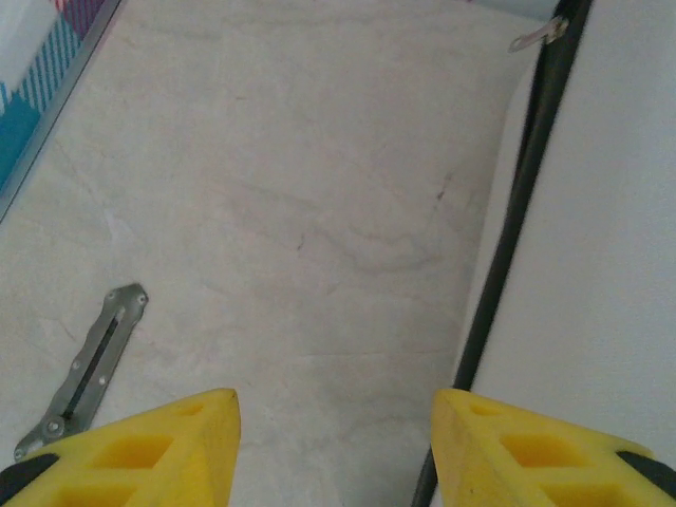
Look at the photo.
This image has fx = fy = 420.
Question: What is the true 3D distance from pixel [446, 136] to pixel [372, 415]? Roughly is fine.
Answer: 0.22 meters

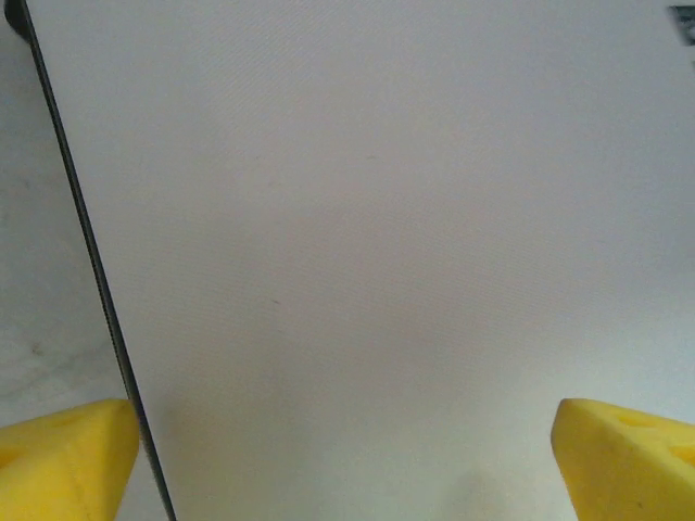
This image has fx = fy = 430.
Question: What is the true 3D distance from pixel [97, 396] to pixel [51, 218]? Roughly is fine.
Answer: 0.12 meters

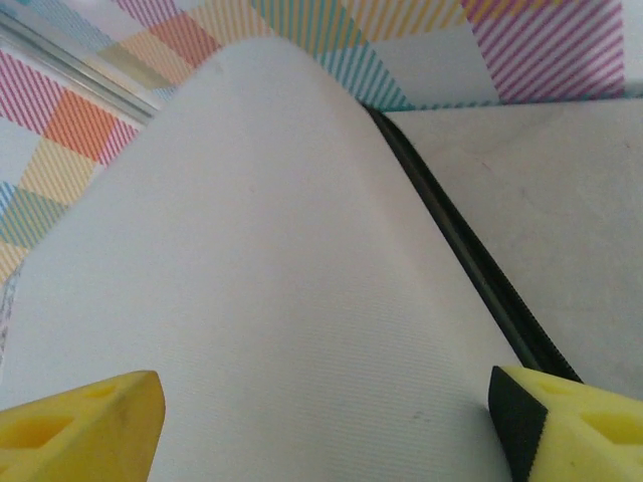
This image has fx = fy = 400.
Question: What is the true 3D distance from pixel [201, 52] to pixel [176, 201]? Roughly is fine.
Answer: 0.29 meters

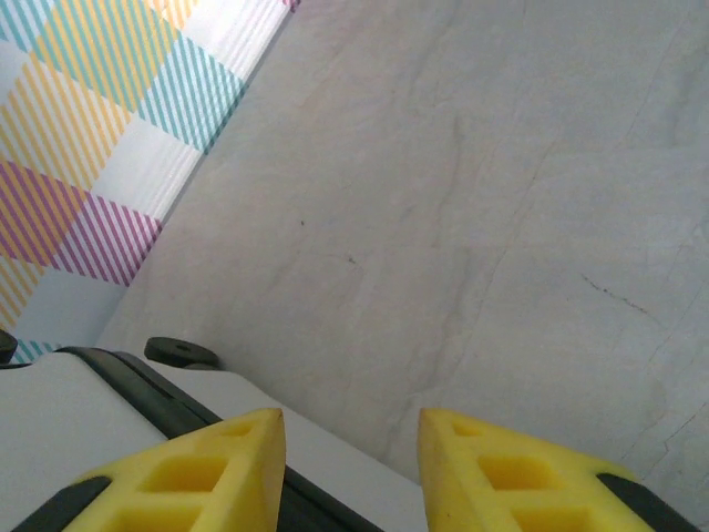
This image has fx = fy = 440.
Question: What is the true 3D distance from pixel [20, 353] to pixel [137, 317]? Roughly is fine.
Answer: 0.13 meters

